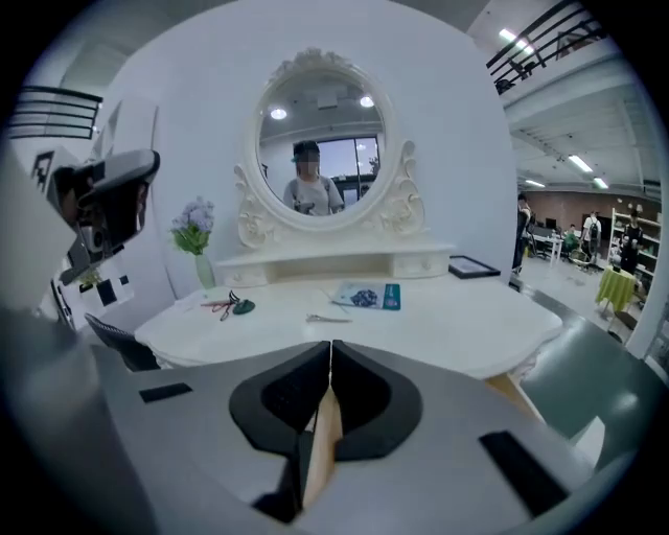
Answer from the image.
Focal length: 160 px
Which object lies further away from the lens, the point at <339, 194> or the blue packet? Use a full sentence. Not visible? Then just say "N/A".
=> For the point at <339, 194> versus the blue packet, the deeper object is the point at <339, 194>.
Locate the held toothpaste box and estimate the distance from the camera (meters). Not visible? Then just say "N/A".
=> N/A
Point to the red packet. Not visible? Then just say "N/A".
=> N/A
